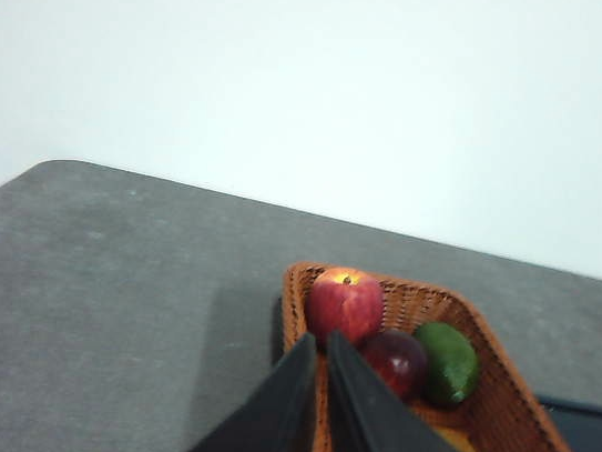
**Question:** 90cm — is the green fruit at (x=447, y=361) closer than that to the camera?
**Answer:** yes

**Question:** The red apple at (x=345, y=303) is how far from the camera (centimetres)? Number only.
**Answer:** 42.7

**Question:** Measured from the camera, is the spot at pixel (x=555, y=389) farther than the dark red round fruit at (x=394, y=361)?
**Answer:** yes

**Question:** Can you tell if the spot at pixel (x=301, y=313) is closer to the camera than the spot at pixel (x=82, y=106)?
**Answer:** yes

